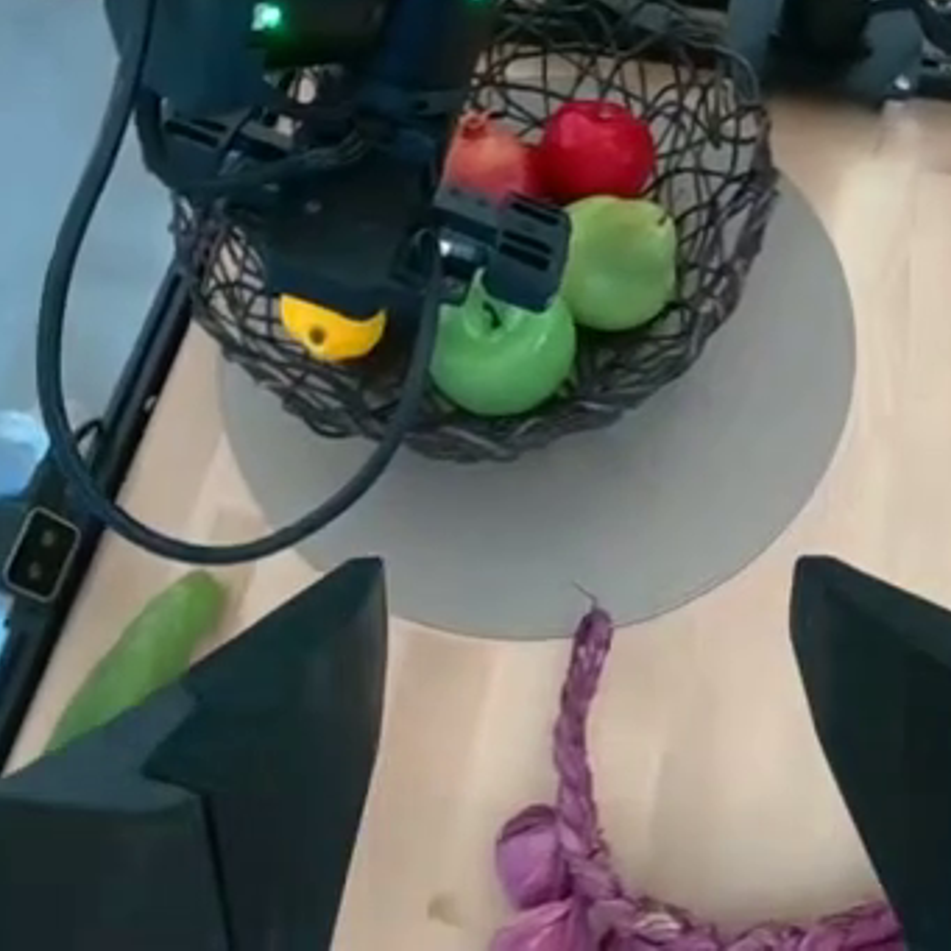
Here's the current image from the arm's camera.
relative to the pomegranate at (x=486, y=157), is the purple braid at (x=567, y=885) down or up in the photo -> Down.
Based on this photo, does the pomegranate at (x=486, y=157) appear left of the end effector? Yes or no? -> Yes.
